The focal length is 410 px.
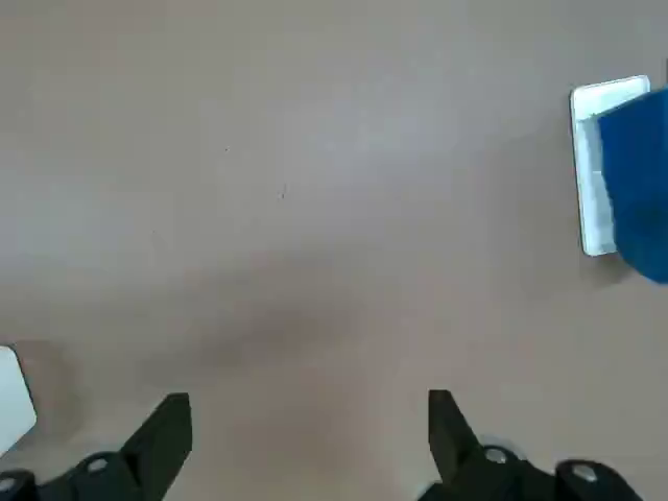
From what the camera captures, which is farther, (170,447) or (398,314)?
(398,314)

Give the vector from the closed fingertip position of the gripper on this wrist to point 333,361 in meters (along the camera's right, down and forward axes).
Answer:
(0.006, 0.109, 0.449)

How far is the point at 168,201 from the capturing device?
0.563 metres

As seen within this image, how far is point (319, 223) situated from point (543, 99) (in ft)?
1.159

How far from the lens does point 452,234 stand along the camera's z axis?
0.580 m

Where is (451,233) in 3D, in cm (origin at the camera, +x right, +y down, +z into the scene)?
(16.6, -2.7, 57.9)

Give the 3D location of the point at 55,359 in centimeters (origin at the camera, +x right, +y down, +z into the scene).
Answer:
(-41.5, 15.9, 59.5)

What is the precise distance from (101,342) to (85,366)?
1.85 inches

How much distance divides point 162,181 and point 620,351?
28.50 inches

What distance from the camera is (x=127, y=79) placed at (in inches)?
21.16

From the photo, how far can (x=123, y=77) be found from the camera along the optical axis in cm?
53.7

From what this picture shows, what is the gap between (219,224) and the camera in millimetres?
570

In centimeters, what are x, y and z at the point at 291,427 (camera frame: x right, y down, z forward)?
(-6.7, 27.0, 61.9)

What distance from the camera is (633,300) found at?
0.602 metres

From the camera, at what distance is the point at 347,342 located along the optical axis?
601mm

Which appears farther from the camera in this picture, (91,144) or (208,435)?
(208,435)

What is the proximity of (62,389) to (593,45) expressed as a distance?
0.906 metres

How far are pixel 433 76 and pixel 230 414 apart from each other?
0.573m

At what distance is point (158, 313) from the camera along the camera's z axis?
1.927ft

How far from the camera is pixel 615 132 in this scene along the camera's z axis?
0.518 metres

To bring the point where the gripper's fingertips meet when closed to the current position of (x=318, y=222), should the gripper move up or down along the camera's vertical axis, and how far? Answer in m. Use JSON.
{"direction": "up", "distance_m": 0.096}

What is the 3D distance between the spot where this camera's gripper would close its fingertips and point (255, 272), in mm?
440

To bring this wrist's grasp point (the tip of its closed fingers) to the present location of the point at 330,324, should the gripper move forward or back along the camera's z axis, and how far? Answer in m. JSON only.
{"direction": "forward", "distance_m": 0.441}

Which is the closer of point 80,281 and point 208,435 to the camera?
point 80,281

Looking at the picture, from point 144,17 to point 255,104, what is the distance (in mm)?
180
